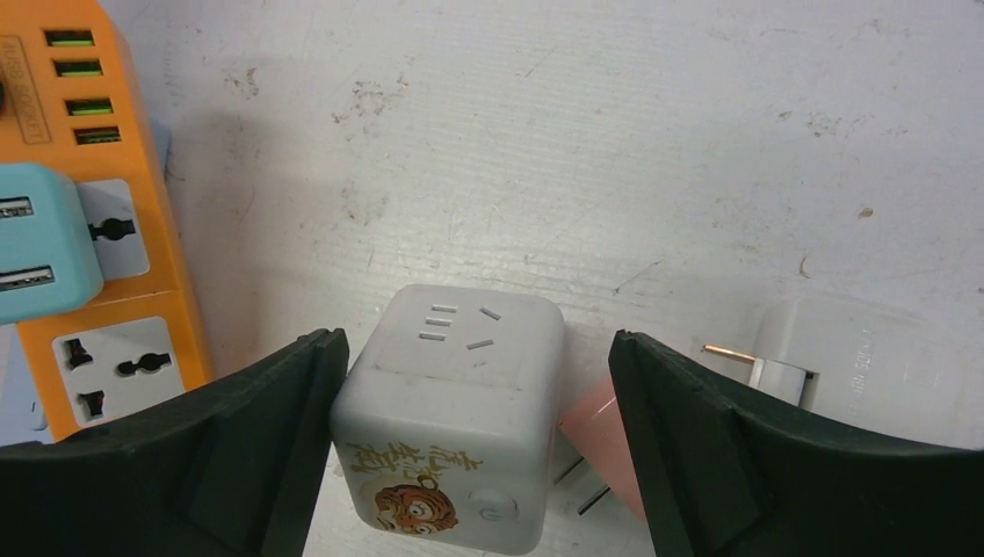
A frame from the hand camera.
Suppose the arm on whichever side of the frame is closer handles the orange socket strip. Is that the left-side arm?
yes

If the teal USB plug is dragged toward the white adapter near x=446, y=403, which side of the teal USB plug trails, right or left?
left

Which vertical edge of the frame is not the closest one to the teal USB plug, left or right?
right

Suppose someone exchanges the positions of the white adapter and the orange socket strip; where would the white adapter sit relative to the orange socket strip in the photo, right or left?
left

